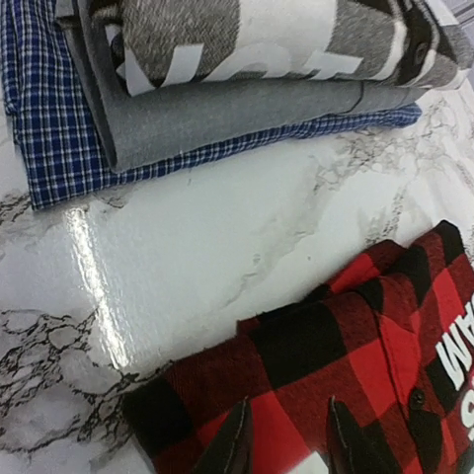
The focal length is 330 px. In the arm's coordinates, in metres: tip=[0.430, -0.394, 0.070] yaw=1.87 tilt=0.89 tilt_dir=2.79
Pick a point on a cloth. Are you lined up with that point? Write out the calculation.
Cloth: pixel (395, 341)
Going straight down, the gripper lands at: (241, 398)
Error right in the image ~ 0.079 m
Error up in the image ~ 0.019 m
Image right, in the arm's axes = (cos(yaw), sin(yaw)) = (cos(1.87), sin(1.87)) = (-0.295, 0.956)
Image up, in the arm's axes = (-sin(yaw), cos(yaw)) = (-0.956, -0.295)
Move = error right * image right + error up * image up = 0.079 * (-0.295, 0.956) + 0.019 * (-0.956, -0.295) = (-0.041, 0.070) m
Target = tip + move = (0.430, -0.394) + (-0.041, 0.070) = (0.389, -0.324) m
Distance to move = sqrt((-0.041)**2 + 0.070**2) = 0.081 m
Lined up (within 0.02 m)? 0.081 >= 0.02, so no
